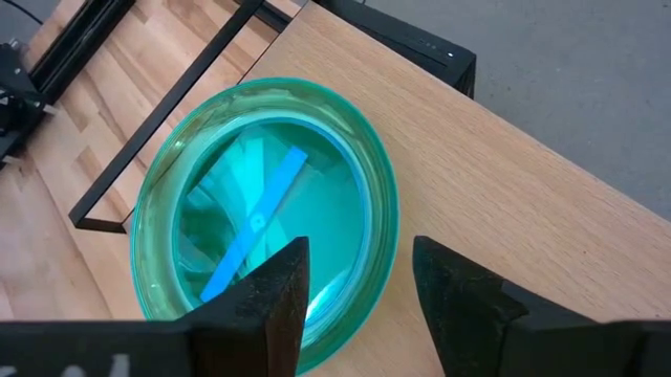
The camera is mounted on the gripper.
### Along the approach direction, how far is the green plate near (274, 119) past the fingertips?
about 9.3 cm

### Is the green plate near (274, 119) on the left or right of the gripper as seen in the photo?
left

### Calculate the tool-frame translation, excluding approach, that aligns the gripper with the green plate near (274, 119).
4.3 cm left and 2.7 cm up

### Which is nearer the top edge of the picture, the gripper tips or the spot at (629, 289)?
the gripper tips

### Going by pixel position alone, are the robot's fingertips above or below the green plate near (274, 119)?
below

